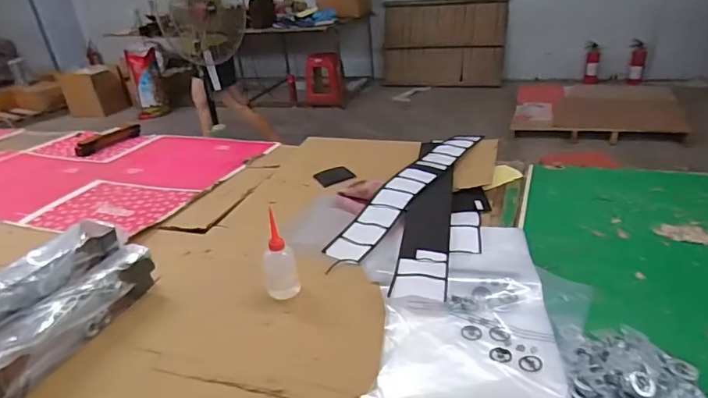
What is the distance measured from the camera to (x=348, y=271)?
0.93 meters

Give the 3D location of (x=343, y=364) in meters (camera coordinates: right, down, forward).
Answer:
(-0.017, 0.258, 0.732)

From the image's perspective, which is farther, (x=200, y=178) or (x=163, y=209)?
(x=200, y=178)

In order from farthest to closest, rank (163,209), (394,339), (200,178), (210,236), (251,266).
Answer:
(200,178) → (163,209) → (210,236) → (251,266) → (394,339)

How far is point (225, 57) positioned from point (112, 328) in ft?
5.91

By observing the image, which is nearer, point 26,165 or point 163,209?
point 163,209

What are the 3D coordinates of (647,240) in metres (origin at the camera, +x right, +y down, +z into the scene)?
(0.560, 0.081, 0.906)

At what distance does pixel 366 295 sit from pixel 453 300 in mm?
154

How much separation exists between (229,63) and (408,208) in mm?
1706

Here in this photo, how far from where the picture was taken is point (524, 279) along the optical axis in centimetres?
84.7

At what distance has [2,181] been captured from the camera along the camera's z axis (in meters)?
1.41

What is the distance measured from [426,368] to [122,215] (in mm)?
862

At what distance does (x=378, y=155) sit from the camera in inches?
52.96

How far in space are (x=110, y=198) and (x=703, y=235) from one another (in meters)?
1.36

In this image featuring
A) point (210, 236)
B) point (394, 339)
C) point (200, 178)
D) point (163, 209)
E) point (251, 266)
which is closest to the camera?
point (394, 339)

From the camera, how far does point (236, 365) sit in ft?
2.46

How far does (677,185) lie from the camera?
99.0 cm

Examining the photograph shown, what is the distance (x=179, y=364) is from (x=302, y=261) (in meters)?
0.30

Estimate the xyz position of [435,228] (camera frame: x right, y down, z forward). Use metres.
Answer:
(0.169, 0.063, 0.996)

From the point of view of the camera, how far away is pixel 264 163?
1.38 meters

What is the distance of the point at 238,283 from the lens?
920mm

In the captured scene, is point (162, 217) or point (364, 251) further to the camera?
point (162, 217)

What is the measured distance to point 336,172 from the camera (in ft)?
4.26
